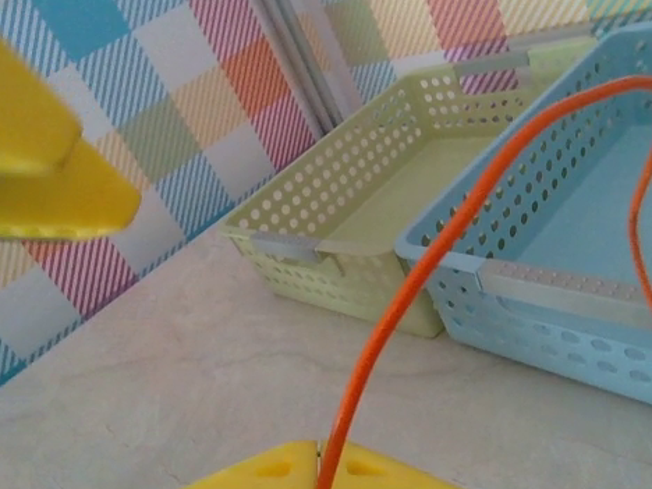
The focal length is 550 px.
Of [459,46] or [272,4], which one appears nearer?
[459,46]

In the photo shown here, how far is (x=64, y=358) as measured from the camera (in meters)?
0.582

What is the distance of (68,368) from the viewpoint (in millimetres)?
559

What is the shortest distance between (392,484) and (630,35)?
0.459 meters

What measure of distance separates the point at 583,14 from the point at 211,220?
1.707 ft

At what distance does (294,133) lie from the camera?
0.855 metres

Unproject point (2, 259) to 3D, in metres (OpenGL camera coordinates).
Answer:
(-0.384, -0.018, -0.634)

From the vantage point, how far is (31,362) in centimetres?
60.9

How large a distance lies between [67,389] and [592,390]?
46.5cm

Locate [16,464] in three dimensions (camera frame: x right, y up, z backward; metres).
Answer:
(-0.265, -0.188, -0.451)

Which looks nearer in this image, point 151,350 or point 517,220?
point 517,220

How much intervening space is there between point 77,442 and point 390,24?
0.568 m

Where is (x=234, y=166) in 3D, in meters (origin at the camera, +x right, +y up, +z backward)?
(-0.134, 0.114, -0.803)

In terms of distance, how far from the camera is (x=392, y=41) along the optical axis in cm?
69.1

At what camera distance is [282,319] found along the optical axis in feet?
1.514

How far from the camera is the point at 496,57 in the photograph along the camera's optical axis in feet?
1.695

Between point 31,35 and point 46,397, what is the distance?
408 mm

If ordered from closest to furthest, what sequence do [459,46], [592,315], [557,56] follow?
[592,315] → [557,56] → [459,46]

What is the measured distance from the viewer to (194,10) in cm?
73.3

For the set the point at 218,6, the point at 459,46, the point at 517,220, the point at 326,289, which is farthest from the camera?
the point at 218,6

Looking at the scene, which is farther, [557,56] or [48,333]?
[48,333]

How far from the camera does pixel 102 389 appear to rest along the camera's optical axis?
49.4 centimetres

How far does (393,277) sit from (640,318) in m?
0.149
